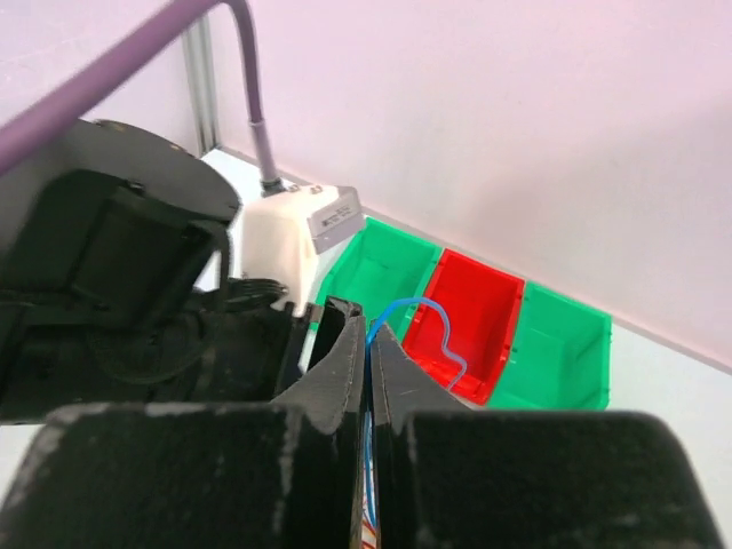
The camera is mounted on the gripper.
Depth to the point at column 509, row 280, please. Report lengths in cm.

It's roughly 61.3 cm from the lens.

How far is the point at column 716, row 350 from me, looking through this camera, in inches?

That's 26.9 in.

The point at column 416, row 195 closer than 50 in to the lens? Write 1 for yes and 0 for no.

1

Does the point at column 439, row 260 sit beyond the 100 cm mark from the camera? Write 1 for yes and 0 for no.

0

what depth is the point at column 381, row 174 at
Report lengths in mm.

746 mm.

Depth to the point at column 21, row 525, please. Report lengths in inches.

About 1.2 in.

